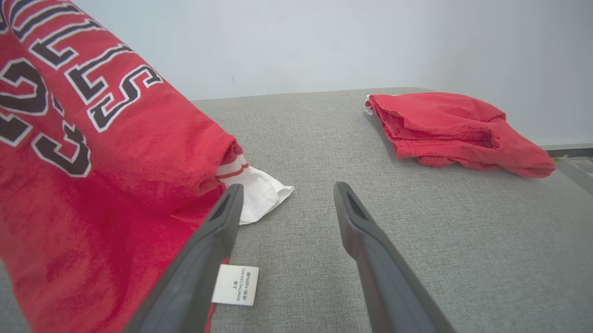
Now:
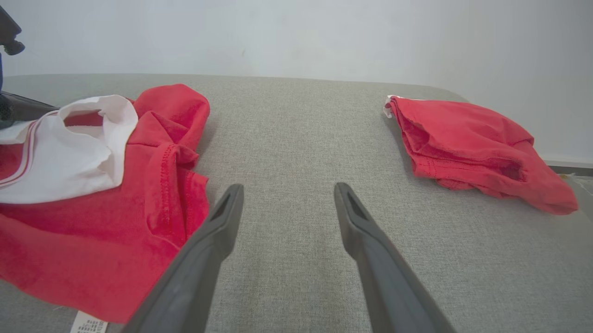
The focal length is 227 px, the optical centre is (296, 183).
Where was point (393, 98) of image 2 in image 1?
[371, 96]
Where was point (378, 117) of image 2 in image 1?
[361, 115]
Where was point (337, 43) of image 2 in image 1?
[317, 59]
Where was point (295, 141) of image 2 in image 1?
[286, 142]
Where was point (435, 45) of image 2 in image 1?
[408, 51]
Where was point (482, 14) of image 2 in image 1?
[446, 18]
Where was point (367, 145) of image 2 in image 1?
[352, 139]
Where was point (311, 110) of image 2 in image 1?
[298, 116]
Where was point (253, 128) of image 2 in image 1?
[246, 136]
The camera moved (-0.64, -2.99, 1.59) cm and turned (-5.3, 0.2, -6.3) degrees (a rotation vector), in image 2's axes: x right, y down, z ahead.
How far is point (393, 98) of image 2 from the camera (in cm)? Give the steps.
In image 1: (371, 96)
Lens distortion: small
Corrected for the turn = (371, 96) rotated by (5.3, -0.2, 6.3) degrees = (384, 80)
Shift in y = 80 − 98 = -18 px
Pixels from centre = 80 − 183 = -103 px
Depth = (focal length × move down − pixels from centre × move ahead) / shift = (227 × (-2.99) − (-103) × 1.59) / (-18) = (-678.73 − (-163.77)) / (-18) = -514.96 / (-18) = 28.6 cm
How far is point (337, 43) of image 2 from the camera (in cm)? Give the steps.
In image 1: (317, 59)
Lens distortion: small
Corrected for the turn = (317, 59) rotated by (5.3, -0.2, 6.3) degrees = (333, 34)
Shift in y = 34 − 43 = -9 px, too small to triangulate
Estimated depth ≈ 53.2 cm
